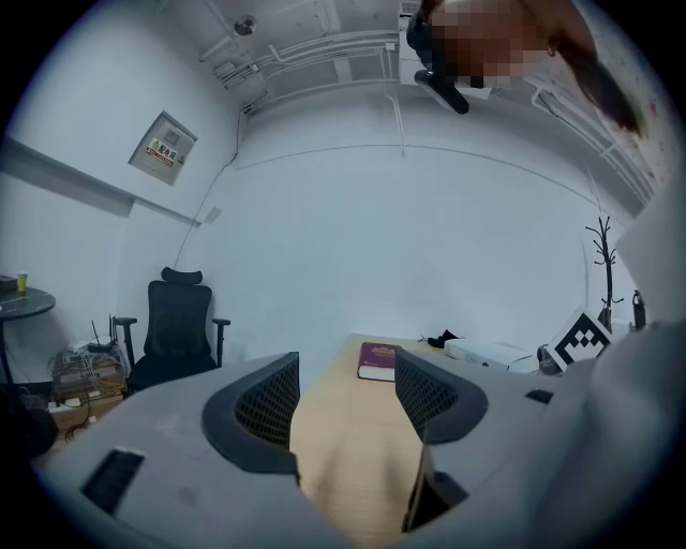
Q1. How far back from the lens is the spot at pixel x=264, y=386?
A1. roughly 5.6 centimetres

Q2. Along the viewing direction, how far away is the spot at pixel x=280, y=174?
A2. roughly 117.1 centimetres

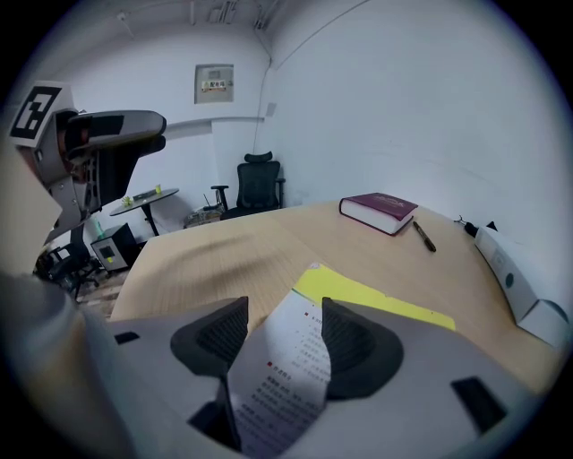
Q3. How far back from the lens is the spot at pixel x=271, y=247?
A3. roughly 21.8 centimetres

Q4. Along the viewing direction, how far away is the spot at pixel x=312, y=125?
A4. roughly 93.0 centimetres

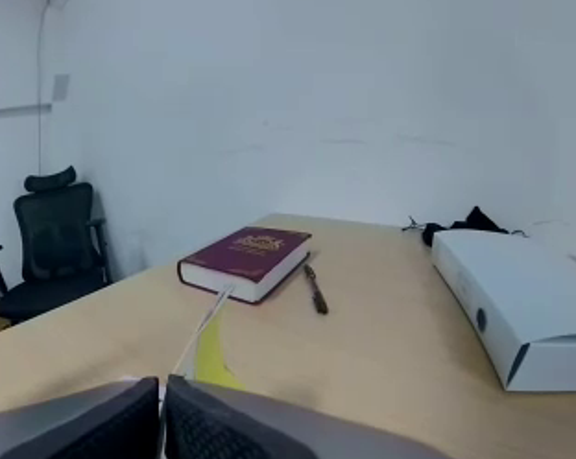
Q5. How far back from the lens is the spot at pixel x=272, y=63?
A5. roughly 78.1 centimetres

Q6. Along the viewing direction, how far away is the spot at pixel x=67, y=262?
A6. roughly 117.1 centimetres

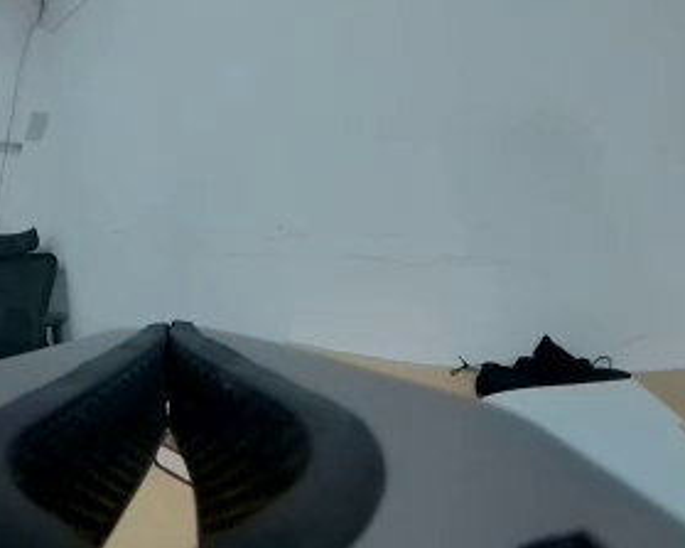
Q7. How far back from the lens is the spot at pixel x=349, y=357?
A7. roughly 89.9 centimetres

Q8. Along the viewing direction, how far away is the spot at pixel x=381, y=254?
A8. roughly 83.9 centimetres

